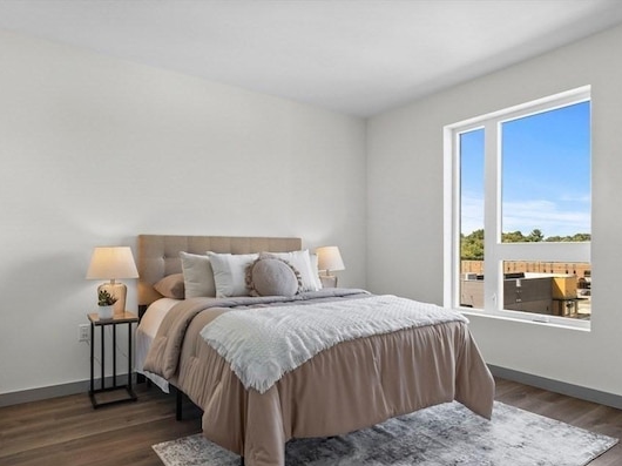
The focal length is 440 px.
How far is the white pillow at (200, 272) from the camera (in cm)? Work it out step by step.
Edge pixels: (195, 254), (200, 297)
Physical size ~ 33.5 cm
Size in pixels = sqrt((200 - 195)**2 + (297 - 254)**2) = 43 px
Distance = focal length * physical size / size in pixels = 440 * 33.5 / 43 = 342.8 cm
